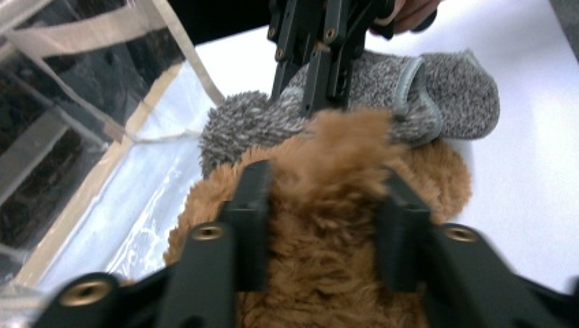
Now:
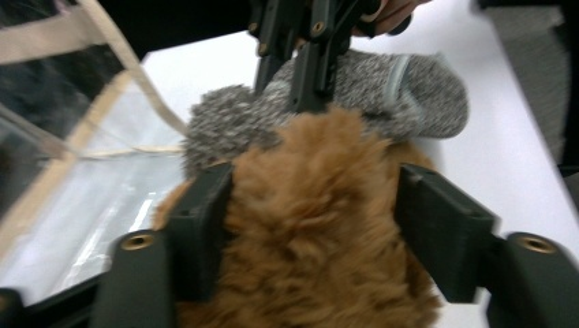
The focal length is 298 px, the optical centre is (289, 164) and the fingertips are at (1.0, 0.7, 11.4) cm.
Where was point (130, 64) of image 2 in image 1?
[184, 47]
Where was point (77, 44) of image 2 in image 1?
[139, 31]
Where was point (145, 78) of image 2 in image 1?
[197, 59]
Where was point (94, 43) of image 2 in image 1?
[155, 28]
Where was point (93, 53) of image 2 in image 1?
[153, 38]
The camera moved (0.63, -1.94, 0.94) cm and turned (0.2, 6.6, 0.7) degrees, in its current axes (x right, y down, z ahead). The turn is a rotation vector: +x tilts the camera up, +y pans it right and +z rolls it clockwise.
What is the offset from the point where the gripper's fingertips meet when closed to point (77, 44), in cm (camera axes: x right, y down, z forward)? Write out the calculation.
Match in image 1: (139, 31)
Lens distortion: small
Corrected for the turn = (139, 31) rotated by (-0.2, -6.6, -0.7) degrees = (92, 25)
Shift in y = 25 - 44 = -19 px
Pixels from centre = 25 - 164 = -139 px
Depth = (focal length × move down - pixels from centre × move ahead) / shift = (298 × (-1.94) - (-139) × 0.94) / (-19) = (-578.12 - (-130.66)) / (-19) = -447.46 / (-19) = 23.6 cm
Right of the camera ≈ -17.1 cm
Down from the camera ≈ -9.6 cm
Offset = (right, down, depth) - fingertips = (-17.1, -9.6, 23.6) - (1.0, 0.7, 11.4) = (-18.1, -10.3, 12.2) cm
Would the fingertips close on that exact spot? no
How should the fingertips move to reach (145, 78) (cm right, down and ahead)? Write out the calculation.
Match in image 1: (197, 59)
Lens distortion: small
Corrected for the turn = (197, 59) rotated by (-0.2, -6.6, -0.7) degrees = (157, 57)
Shift in y = 57 - 78 = -21 px
Pixels from centre = 57 - 164 = -107 px
Depth = (focal length × move down - pixels from centre × move ahead) / shift = (298 × (-1.94) - (-107) × 0.94) / (-21) = (-578.12 - (-100.58)) / (-21) = -477.54 / (-21) = 22.7 cm
Right of the camera = (x - centre x) × depth / focal length = (145 - 289) × 22.7 / 298 = -11.0 cm
Down from the camera = (y - centre y) × depth / focal length = (78 - 164) × 22.7 / 298 = -6.6 cm
Offset = (right, down, depth) - fingertips = (-11.0, -6.6, 22.7) - (1.0, 0.7, 11.4) = (-12.0, -7.3, 11.3) cm
Would the fingertips close on that exact spot? no
